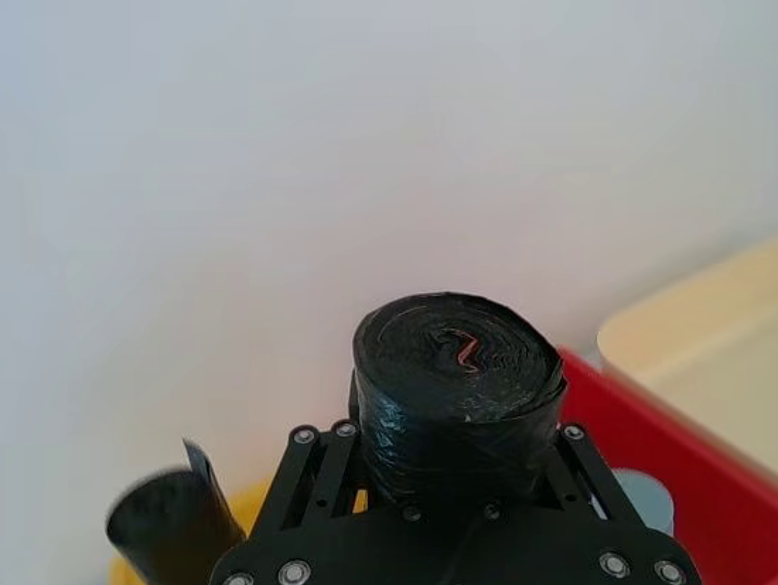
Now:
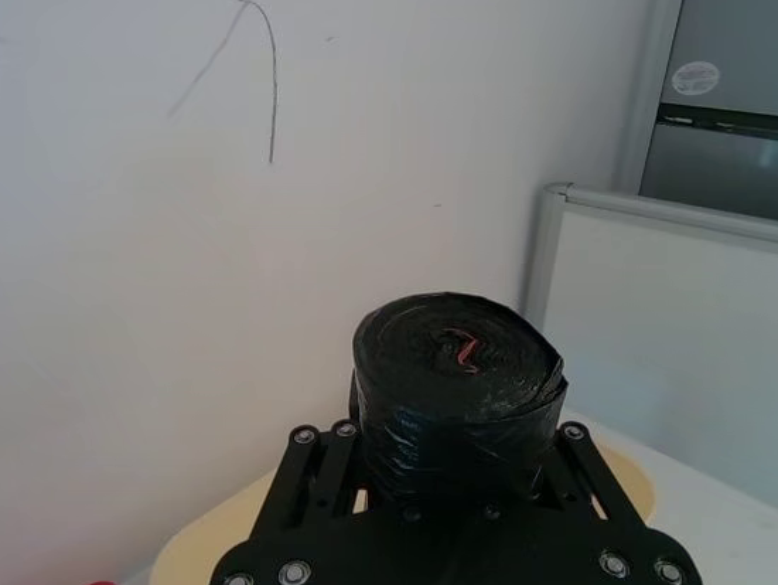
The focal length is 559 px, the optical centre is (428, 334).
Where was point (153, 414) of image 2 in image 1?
[558, 181]
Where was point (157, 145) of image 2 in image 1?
out of view
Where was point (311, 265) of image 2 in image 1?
[693, 43]
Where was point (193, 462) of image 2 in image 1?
[580, 236]
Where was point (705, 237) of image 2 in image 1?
out of view
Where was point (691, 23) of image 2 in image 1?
out of view
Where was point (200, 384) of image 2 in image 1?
[593, 158]
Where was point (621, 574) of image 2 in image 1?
on the gripper
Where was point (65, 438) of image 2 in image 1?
[502, 190]
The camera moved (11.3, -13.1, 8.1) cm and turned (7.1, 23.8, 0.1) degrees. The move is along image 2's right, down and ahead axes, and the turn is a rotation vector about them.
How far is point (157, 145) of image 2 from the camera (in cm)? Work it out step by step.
In image 1: out of view, so can't triangulate
Depth ≈ 35.3 cm
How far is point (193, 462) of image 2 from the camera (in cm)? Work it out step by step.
In image 1: (580, 236)
Lens distortion: small
With the camera's turn undone = (580, 236) rotated by (-7.1, -23.8, -0.1) degrees = (343, 309)
Shift in y = 309 − 462 = -153 px
Pixels from centre = 309 − 334 = -25 px
Depth = (focal length × move down − pixels from centre × move ahead) / shift = (559 × (-13.1) − (-25) × 8.1) / (-153) = (-7322.9 − (-202.5)) / (-153) = -7120.4 / (-153) = 46.5 cm
